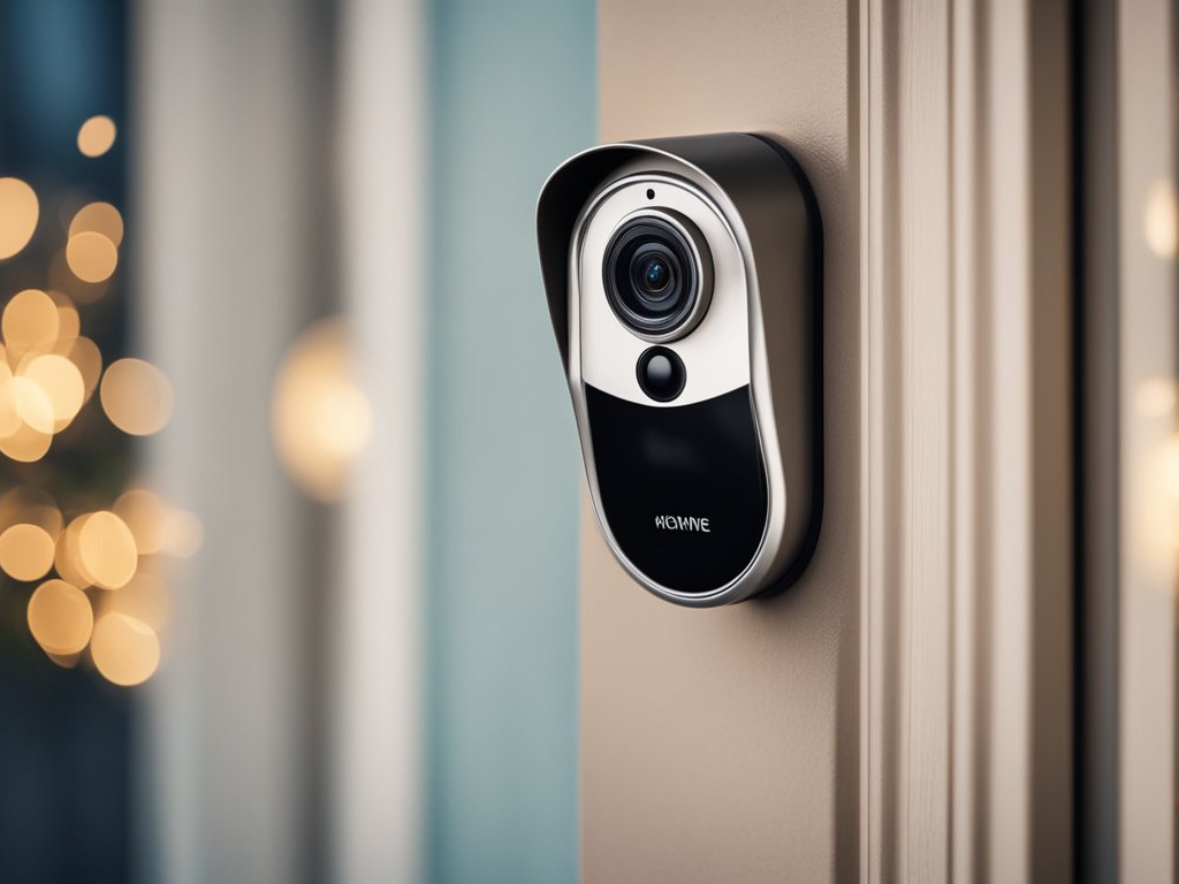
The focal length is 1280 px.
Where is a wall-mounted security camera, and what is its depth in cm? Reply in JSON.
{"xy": [690, 357], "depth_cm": 36.2}
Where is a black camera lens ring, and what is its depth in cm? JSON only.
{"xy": [658, 274], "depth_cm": 36.5}
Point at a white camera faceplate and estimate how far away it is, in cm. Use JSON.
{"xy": [702, 342], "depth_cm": 36.0}
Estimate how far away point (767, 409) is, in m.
0.351
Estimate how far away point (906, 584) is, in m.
0.359
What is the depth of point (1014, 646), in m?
0.344
